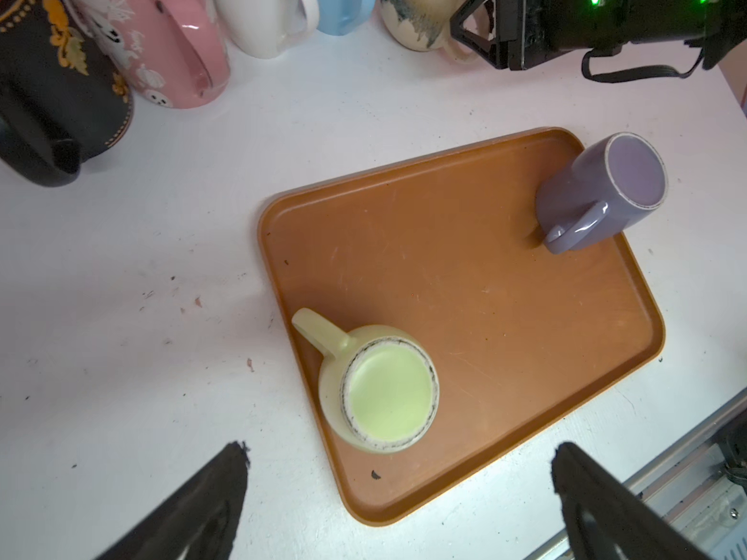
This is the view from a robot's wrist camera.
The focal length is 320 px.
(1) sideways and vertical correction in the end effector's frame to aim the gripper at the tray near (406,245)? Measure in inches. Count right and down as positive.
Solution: 0.2, 0.9
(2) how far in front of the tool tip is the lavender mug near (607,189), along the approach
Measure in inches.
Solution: 8.9
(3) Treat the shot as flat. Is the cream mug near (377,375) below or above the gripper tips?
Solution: above
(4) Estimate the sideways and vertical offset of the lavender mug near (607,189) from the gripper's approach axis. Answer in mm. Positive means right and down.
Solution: 183, -28
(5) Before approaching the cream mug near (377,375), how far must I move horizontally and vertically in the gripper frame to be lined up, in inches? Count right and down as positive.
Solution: -0.5, 1.5
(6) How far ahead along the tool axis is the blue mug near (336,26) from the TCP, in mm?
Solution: 346
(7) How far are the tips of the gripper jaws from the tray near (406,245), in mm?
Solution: 232
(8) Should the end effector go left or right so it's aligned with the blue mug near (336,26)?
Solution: left
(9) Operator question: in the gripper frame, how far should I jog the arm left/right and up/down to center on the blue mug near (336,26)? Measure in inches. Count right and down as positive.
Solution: -2.6, -6.3
